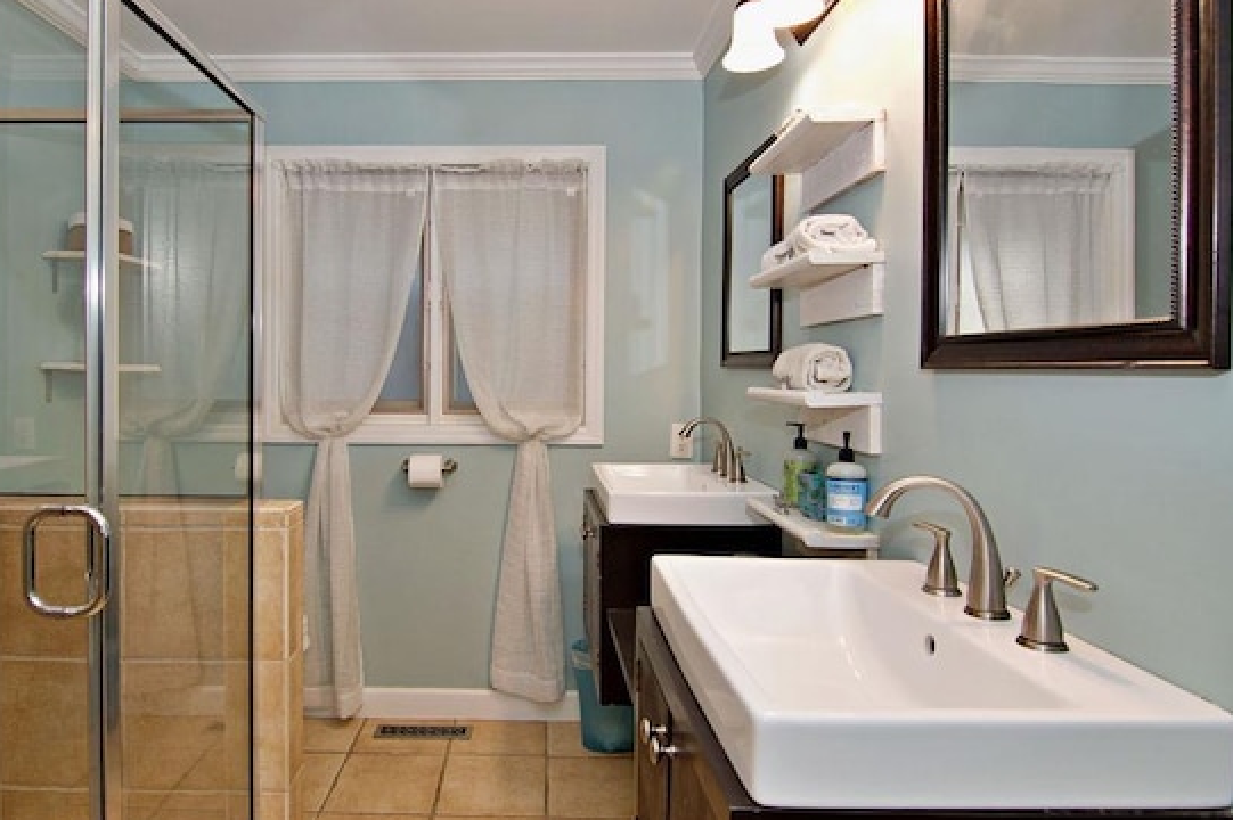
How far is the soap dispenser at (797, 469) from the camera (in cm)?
176.4
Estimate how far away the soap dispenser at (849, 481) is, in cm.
148.1
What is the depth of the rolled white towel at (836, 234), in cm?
149.1
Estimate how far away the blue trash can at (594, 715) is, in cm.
244.9
